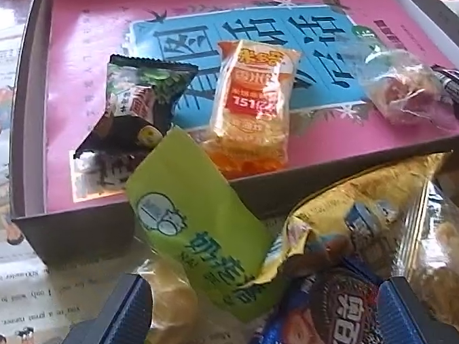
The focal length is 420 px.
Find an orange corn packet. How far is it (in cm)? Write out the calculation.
Pixel: (248, 123)
Endpoints: (213, 105), (289, 114)
Size in the image = sqrt((289 - 213)^2 + (114 - 105)^2) = 77 px
True size ≈ 3.8 cm
Depth = focal length * true size / size in the image = 420 * 3.8 / 77 = 20.7 cm
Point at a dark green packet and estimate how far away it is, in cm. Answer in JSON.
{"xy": [142, 87], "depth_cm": 20.1}
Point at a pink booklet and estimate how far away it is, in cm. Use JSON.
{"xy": [309, 13], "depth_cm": 32.2}
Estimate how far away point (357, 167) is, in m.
0.192
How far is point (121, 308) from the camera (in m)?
0.094
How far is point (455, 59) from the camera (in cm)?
30.5
